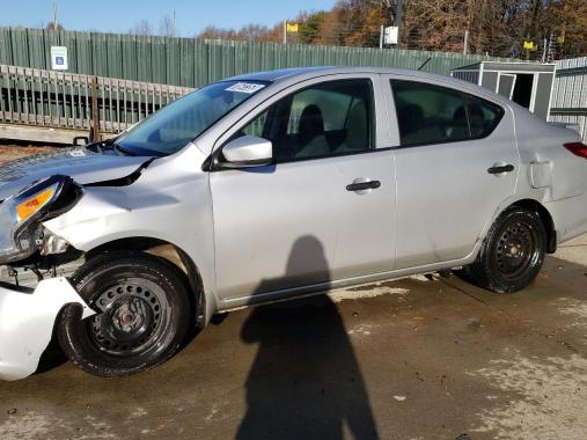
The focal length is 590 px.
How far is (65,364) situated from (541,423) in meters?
2.70

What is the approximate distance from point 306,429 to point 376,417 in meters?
0.38

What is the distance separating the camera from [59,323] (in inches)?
120

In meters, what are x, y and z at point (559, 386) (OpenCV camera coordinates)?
(1.51, 0.94, 3.37)

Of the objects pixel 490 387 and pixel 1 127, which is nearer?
pixel 490 387

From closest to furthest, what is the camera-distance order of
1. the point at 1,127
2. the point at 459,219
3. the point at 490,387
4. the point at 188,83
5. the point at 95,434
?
1. the point at 95,434
2. the point at 490,387
3. the point at 459,219
4. the point at 1,127
5. the point at 188,83

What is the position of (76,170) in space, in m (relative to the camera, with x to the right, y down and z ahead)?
(-1.22, -0.28, 3.27)

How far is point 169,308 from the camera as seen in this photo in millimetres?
3326

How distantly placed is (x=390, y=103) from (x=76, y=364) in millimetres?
2574

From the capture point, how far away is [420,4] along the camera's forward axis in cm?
4144

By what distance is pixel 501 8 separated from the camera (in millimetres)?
39372

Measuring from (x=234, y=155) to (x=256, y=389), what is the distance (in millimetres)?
1316

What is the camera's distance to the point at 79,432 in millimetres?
2816

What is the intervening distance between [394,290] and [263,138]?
2.15 metres

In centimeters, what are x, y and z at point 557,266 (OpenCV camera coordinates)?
(254, 45, 575)

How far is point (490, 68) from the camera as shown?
56.3 feet

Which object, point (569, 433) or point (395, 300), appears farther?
point (395, 300)

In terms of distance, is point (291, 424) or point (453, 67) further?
point (453, 67)

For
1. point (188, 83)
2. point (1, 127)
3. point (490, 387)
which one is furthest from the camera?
point (188, 83)

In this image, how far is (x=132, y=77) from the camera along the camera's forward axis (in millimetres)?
14959

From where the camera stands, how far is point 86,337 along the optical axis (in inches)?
123

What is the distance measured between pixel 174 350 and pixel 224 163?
1.13m

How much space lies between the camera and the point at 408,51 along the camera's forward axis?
18.9 m
